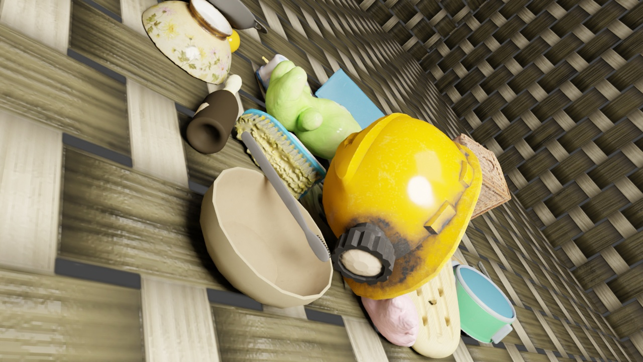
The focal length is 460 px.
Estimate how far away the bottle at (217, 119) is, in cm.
58.7
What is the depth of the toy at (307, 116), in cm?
74.2
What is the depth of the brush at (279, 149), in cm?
61.8
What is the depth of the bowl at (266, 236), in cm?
45.4
